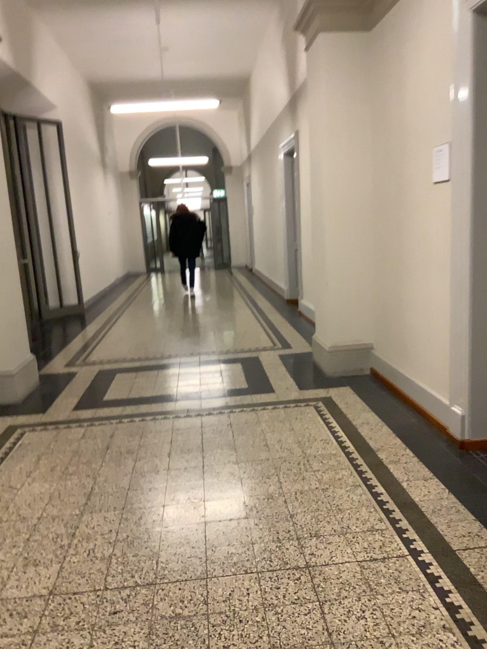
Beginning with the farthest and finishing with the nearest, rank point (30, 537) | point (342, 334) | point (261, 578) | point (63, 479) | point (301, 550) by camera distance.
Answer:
point (342, 334) > point (63, 479) > point (30, 537) > point (301, 550) > point (261, 578)

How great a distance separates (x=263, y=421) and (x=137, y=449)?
0.90 meters

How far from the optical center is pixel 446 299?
3145 millimetres

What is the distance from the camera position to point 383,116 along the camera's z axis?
13.5ft

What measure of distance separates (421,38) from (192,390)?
9.70 feet

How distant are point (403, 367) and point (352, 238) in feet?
3.79

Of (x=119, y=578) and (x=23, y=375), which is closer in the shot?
(x=119, y=578)

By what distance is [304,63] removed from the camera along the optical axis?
4.73 metres

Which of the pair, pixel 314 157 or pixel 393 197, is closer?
pixel 393 197

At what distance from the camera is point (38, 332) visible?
497 centimetres

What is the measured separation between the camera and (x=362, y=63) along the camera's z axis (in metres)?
4.16

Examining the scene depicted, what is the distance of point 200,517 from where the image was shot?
257cm

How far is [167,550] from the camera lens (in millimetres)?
2330

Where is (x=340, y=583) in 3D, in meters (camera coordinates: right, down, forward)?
(0.37, 1.00, 2.04)

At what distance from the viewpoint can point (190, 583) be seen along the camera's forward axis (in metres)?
2.09

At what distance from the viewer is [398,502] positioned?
2.56 m

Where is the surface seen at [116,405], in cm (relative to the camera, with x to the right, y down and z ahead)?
(-97, 68, 418)

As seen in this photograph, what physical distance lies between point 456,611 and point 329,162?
350 cm

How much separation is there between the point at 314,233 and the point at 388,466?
94.8 inches

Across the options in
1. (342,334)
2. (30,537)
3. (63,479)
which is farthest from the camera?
(342,334)

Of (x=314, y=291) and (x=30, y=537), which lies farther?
(x=314, y=291)

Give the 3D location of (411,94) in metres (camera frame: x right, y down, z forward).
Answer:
(1.10, -1.45, 3.51)

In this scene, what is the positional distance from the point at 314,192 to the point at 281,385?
1723 mm
